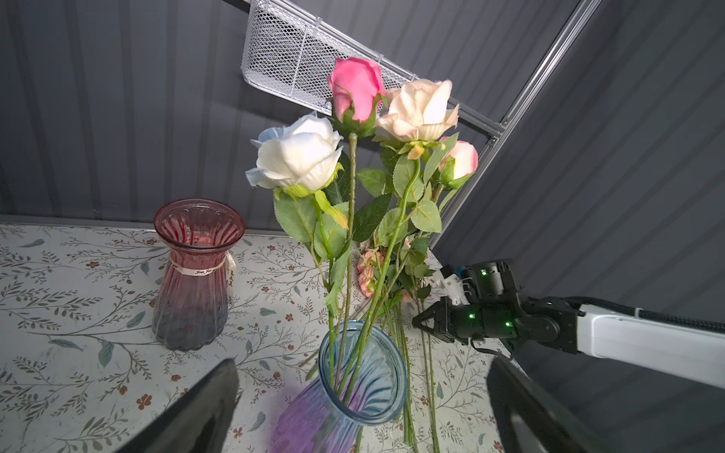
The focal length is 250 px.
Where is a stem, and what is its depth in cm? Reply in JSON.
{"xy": [353, 136], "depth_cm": 22.5}
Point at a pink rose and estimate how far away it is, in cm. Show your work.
Location: (356, 77)
Opposite edges: (332, 94), (382, 83)
Span in pixels = sqrt((382 - 332)^2 + (94 - 83)^2) = 51 px
True span: about 4.5 cm
Depth = focal length * true span / span in pixels = 250 * 4.5 / 51 = 22.1 cm
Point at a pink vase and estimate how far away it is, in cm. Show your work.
Location: (200, 227)
Opposite edges: (197, 348), (199, 198)
Span in pixels = sqrt((199 - 197)^2 + (348 - 198)^2) = 150 px
True span: about 22.1 cm
Depth = focal length * true span / span in pixels = 250 * 22.1 / 150 = 36.8 cm
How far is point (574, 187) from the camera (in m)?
0.68
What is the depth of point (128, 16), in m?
0.38
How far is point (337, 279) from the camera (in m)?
0.24
